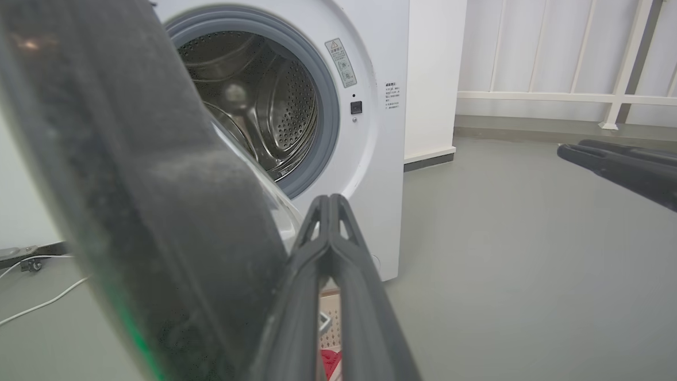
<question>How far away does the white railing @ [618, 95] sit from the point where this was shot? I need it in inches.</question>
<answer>60.3 in.</answer>
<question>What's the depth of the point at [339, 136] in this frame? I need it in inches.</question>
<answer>21.0 in.</answer>
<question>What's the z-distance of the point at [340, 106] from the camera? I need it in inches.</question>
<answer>20.1 in.</answer>
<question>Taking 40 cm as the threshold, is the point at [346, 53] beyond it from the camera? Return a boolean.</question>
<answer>True</answer>
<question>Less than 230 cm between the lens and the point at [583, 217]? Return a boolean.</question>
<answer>True</answer>
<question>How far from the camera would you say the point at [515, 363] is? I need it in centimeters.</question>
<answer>56.1 cm.</answer>
